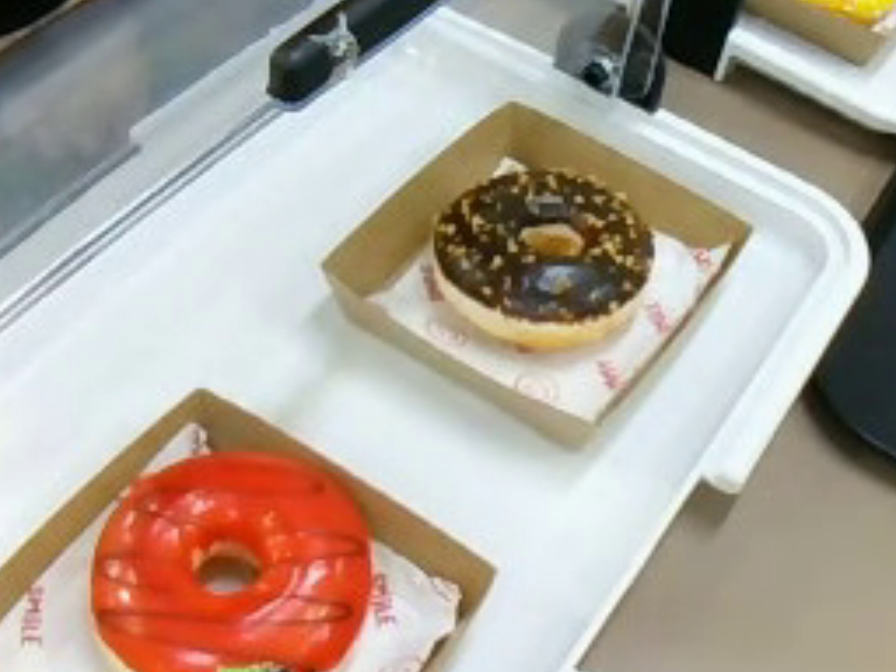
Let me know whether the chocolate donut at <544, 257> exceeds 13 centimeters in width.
No
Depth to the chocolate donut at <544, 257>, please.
Depth: 52.4 centimeters.
